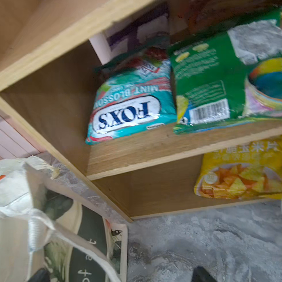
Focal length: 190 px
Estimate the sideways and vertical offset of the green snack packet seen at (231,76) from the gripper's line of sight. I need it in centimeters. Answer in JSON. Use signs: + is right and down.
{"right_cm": 11.9, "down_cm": -7.7}
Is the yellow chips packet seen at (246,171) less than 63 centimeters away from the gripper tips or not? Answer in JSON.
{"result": true}
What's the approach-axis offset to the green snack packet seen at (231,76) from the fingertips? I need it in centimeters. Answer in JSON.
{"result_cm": 15.7}
